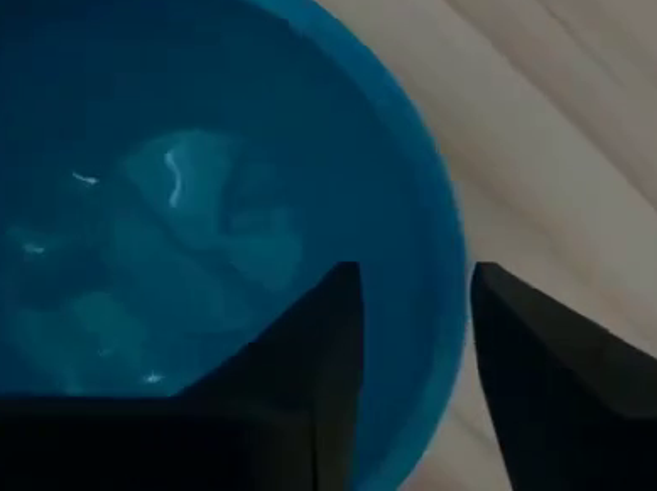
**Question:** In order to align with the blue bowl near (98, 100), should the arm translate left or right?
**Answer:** Left

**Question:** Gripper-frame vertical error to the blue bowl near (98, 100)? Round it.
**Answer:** 3cm up

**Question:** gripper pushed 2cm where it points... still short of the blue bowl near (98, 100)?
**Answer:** Yes

